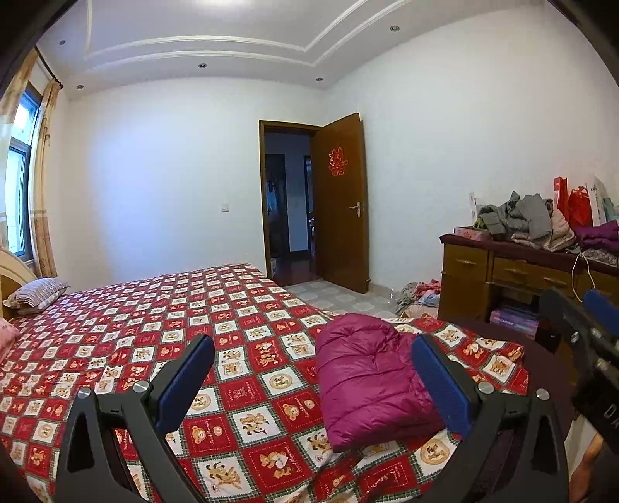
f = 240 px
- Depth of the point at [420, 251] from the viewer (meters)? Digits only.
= 2.01
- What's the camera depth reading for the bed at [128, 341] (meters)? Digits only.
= 0.63
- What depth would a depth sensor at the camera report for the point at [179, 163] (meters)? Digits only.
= 2.12
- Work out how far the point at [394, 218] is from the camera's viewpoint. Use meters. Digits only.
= 2.23
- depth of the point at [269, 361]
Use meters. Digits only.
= 0.58
